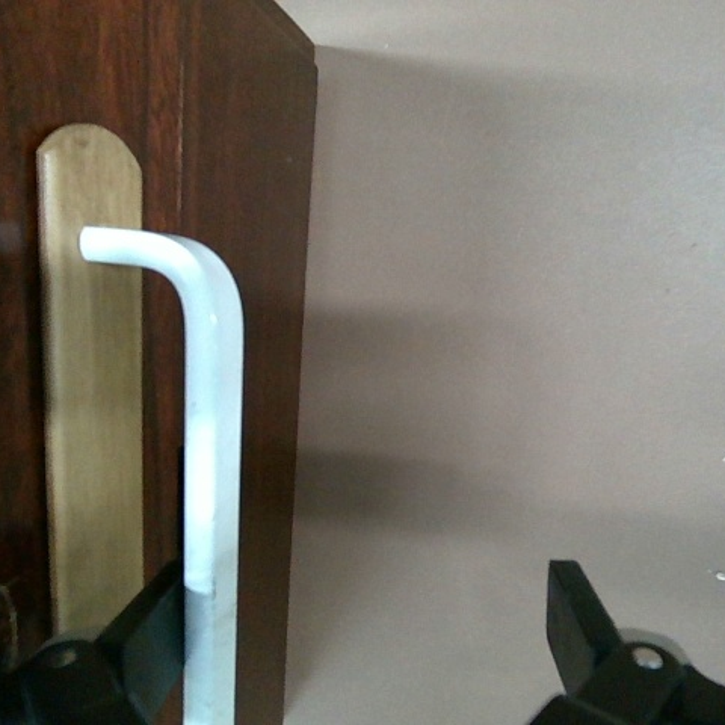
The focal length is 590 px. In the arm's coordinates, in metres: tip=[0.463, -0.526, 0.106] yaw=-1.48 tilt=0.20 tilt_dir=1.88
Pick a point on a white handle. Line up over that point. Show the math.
White handle: pixel (213, 468)
Where the gripper would land: (440, 465)
Offset right in the picture ≈ -0.026 m
Offset up in the picture ≈ 0.046 m
Picture right, in the arm's axes = (cos(yaw), sin(yaw)) = (cos(-1.48), sin(-1.48)) = (0.091, -0.996)
Picture up, in the arm's axes = (-sin(yaw), cos(yaw)) = (0.996, 0.091)
Move = offset right × picture right + offset up × picture up = -0.026 × (0.091, -0.996) + 0.046 × (0.996, 0.091) = (0.043, 0.030) m
New position = tip + move = (0.463, -0.526) + (0.043, 0.030) = (0.506, -0.496) m
Length of the move = √(0.043² + 0.030²) = 0.052 m
Lined up already (within 0.02 m)? 0.052 ≥ 0.02, so no
